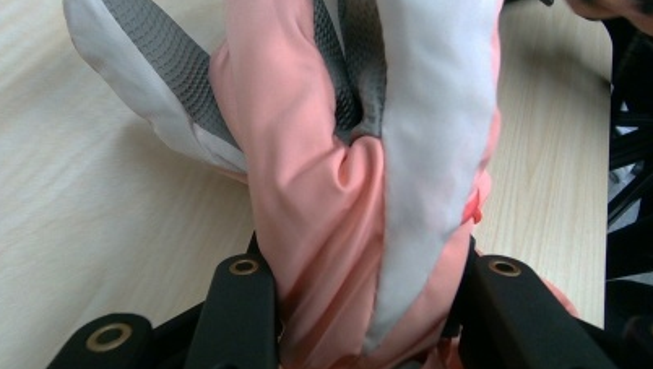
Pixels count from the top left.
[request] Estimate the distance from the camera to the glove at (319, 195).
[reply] The glove at (319, 195) appears at a camera distance of 2.5 inches.
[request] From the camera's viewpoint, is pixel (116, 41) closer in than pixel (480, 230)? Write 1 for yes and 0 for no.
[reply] 1
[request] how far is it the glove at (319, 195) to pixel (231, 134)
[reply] Straight-line distance, the glove at (319, 195) to pixel (231, 134): 1.1 inches.
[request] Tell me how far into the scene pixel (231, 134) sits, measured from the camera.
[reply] Measured from the camera, pixel (231, 134) is 3.1 inches away.
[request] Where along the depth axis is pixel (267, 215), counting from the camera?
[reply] The photo places pixel (267, 215) at a depth of 2.7 inches.
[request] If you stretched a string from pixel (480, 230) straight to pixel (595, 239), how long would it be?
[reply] The Euclidean distance from pixel (480, 230) to pixel (595, 239) measures 3.6 inches.
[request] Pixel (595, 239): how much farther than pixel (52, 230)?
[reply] Measured from the camera, pixel (595, 239) sits behind pixel (52, 230) by 4.1 inches.
